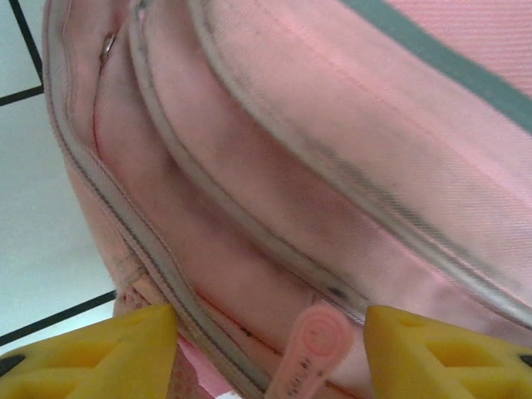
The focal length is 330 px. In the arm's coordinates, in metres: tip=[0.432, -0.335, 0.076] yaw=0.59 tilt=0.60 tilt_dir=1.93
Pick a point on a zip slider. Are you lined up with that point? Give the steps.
Zip slider: at (322, 337)
Going straight down, the gripper lands at: (269, 321)
Gap right in the image ≈ 0.009 m
Gap up in the image ≈ 0.000 m
Image right, in the arm's axes = (cos(yaw), sin(yaw)) = (cos(0.59), sin(0.59)) = (0.831, 0.556)
Image up, in the arm's axes = (-sin(yaw), cos(yaw)) = (-0.556, 0.831)
Move = gap right · image right + gap up · image up = 0.009 · (0.831, 0.556) + 0.000 · (-0.556, 0.831) = (0.007, 0.005) m
Goal = tip + move = (0.432, -0.335) + (0.007, 0.005) = (0.439, -0.330) m
Distance to move = √(0.007² + 0.005²) = 0.009 m
Lined up (within 0.02 m)? 0.009 < 0.02, so yes
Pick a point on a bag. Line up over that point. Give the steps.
Bag: at (397, 201)
Going straight down, the gripper lands at: (269, 321)
Gap right in the image ≈ 0.039 m
Gap up in the image ≈ 0.034 m
Image right, in the arm's axes = (cos(yaw), sin(yaw)) = (cos(0.59), sin(0.59)) = (0.831, 0.556)
Image up, in the arm's axes = (-sin(yaw), cos(yaw)) = (-0.556, 0.831)
Move = gap right · image right + gap up · image up = 0.039 · (0.831, 0.556) + 0.034 · (-0.556, 0.831) = (0.014, 0.050) m
Goal = tip + move = (0.432, -0.335) + (0.014, 0.050) = (0.446, -0.285) m
Distance to move = √(0.014² + 0.050²) = 0.052 m
Lined up to begin with (within 0.02 m)? 0.052 ≥ 0.02, so no
